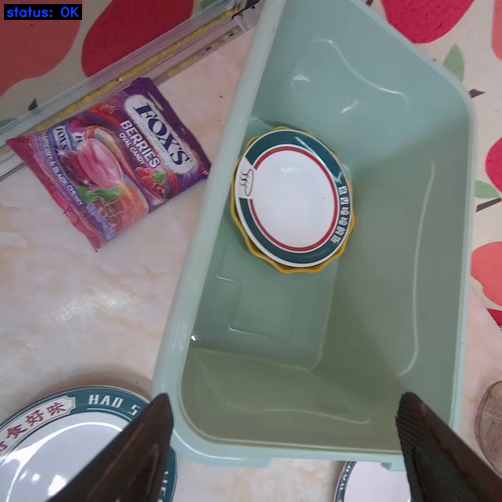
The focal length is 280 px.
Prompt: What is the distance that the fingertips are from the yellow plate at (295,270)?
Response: 28 centimeters.

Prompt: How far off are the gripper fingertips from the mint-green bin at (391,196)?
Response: 34 centimeters.

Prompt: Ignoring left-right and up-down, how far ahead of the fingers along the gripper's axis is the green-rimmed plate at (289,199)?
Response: 33 centimeters.

